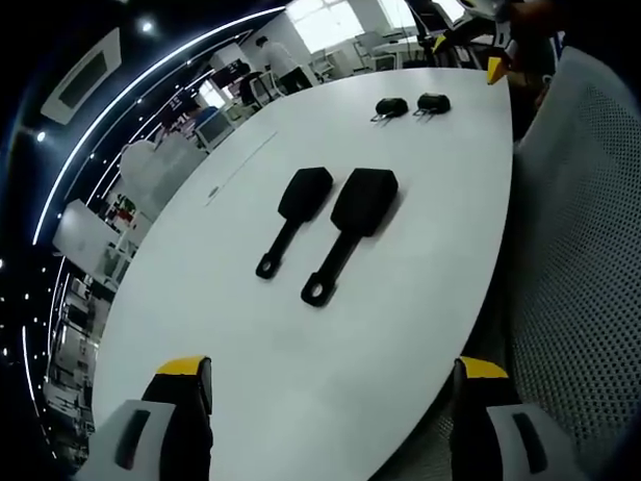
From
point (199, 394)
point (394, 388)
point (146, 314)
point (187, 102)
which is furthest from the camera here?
point (187, 102)

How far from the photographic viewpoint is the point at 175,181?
0.945m

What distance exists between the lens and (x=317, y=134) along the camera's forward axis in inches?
15.98

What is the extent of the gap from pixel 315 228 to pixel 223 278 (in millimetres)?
149

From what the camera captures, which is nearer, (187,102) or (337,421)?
(337,421)

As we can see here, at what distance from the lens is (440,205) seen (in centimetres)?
19.1

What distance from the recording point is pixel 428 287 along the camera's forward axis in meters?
0.155

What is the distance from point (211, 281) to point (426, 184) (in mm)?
309

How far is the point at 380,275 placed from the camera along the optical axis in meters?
0.182

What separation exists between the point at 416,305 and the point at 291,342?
0.113 metres

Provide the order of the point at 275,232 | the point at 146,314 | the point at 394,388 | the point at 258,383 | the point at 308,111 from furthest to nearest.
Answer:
1. the point at 308,111
2. the point at 146,314
3. the point at 275,232
4. the point at 258,383
5. the point at 394,388

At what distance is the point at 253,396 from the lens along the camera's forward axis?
0.542 feet

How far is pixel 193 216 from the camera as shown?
0.490m

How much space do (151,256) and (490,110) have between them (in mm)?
897

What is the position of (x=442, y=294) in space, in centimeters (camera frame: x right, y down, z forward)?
(9.3, 4.0, 14.6)

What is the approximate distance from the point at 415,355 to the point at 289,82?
3459 mm

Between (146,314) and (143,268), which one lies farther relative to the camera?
(143,268)

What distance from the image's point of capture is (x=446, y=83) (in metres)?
0.345

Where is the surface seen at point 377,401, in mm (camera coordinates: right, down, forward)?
(39, 114, 123)

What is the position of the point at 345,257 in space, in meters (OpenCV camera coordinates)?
(0.024, 0.016, 0.208)

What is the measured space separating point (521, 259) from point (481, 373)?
12.1cm

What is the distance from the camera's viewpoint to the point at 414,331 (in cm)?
14.1

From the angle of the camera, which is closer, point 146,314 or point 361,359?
point 361,359
